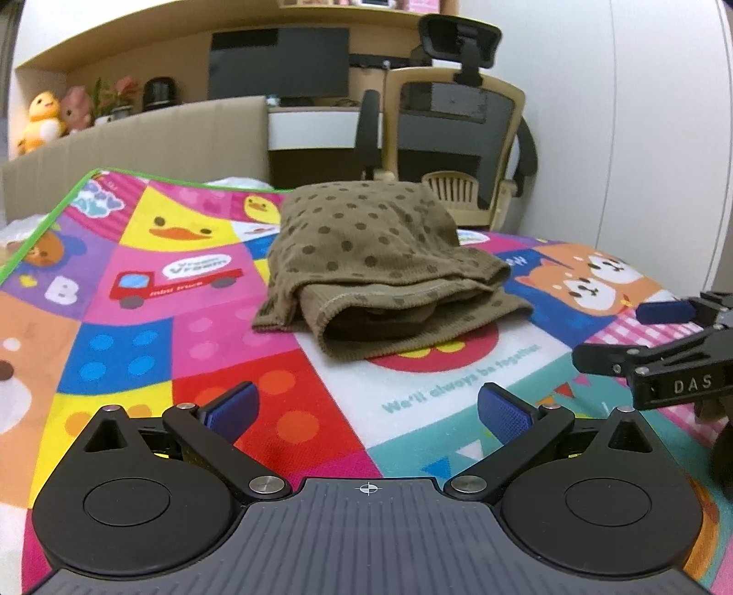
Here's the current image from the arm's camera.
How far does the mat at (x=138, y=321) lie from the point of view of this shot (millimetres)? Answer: From the viewpoint of this photo, the mat at (x=138, y=321) is 265 mm away.
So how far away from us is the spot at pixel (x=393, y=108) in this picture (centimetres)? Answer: The spot at pixel (x=393, y=108) sits 90.7 cm from the camera.
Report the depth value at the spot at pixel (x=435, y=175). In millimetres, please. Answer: The camera sees the spot at pixel (x=435, y=175) at a depth of 1038 mm.
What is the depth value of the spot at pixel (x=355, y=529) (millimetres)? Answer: From where the picture was taken, the spot at pixel (x=355, y=529) is about 49 mm away.
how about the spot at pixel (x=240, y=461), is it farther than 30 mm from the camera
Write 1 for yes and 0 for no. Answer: 1
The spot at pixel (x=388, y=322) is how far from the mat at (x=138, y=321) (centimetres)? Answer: A straight line from the mat at (x=138, y=321) to the spot at pixel (x=388, y=322) would be 22.5 cm long.
